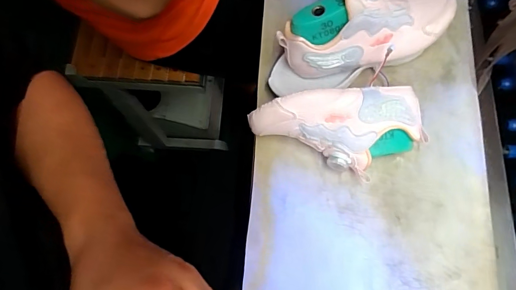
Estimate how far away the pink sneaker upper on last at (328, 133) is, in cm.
39.9
